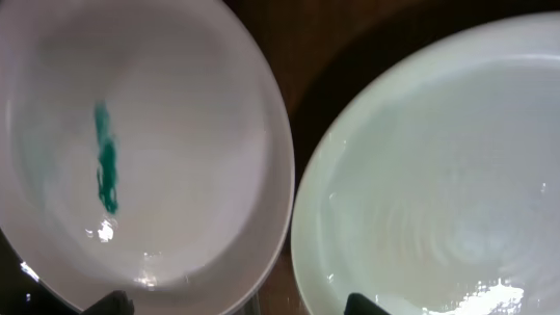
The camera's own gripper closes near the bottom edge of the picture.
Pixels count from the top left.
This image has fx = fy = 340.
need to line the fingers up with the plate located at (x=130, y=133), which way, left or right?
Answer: Confirmed: left.
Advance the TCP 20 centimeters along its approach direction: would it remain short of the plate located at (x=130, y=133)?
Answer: No.
